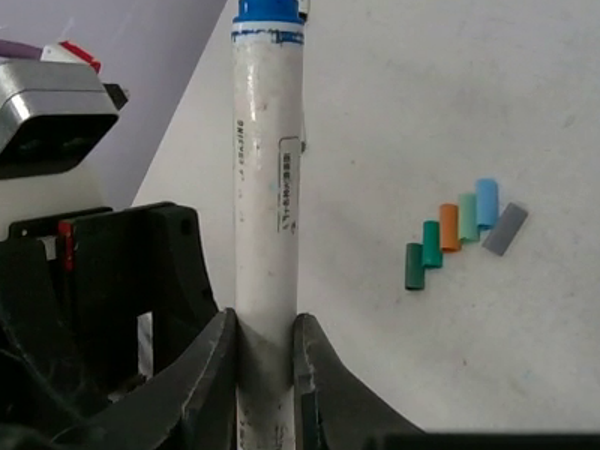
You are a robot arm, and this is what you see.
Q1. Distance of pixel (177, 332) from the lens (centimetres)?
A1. 26 centimetres

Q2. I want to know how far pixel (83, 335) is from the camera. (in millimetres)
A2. 237 millimetres

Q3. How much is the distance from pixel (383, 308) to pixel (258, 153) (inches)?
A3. 11 inches

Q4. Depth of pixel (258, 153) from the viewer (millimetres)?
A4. 133 millimetres

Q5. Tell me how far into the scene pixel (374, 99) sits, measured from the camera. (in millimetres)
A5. 474 millimetres

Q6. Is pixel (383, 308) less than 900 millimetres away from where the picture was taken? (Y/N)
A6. Y

